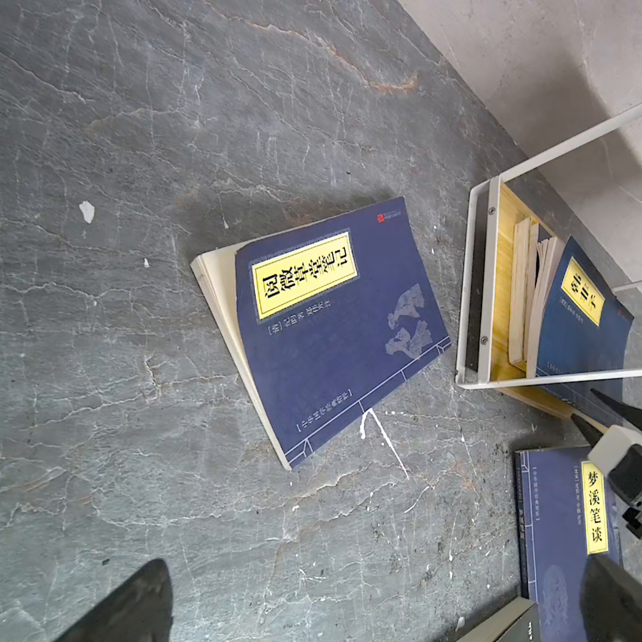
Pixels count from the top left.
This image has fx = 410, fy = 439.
Operator: Would a rightward swipe starting at the navy yellow-label book seen at (x=336, y=303), as seen by the camera, head toward the label book seen at (x=561, y=487)?
A) no
B) yes
Robot: B
Operator: Which side edge of the image is the label book seen at (x=561, y=487) not nearer to than the yellow title label seen at (x=303, y=272), right or left?
A) right
B) left
Robot: B
Operator: Which is less likely to get stuck when fed through a small hole, the navy yellow-label book seen at (x=336, y=303) or the yellow title label seen at (x=303, y=272)?
A) the navy yellow-label book
B) the yellow title label
Robot: B
Operator: Which one would be too big for the other's tight-fitting case, the yellow title label seen at (x=303, y=272) or the navy yellow-label book seen at (x=336, y=303)?
A) the yellow title label
B) the navy yellow-label book
Robot: B
